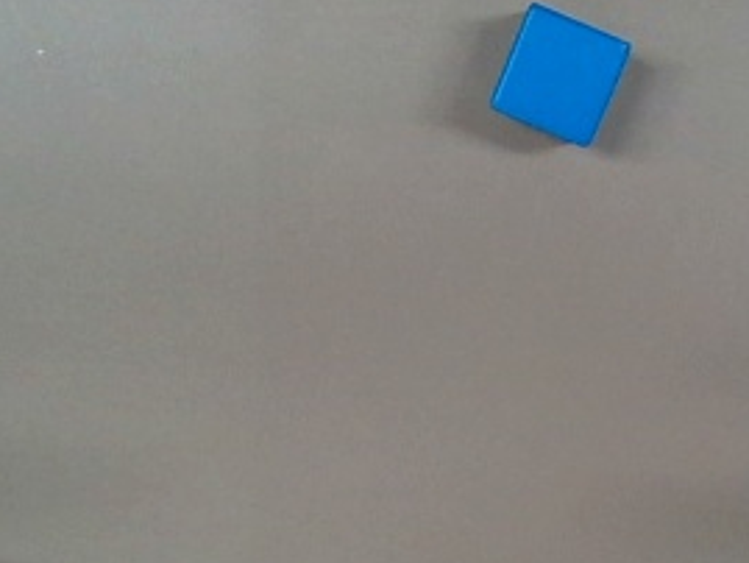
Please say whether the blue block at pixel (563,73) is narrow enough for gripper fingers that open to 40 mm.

No.

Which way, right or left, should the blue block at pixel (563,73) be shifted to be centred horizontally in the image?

Left.

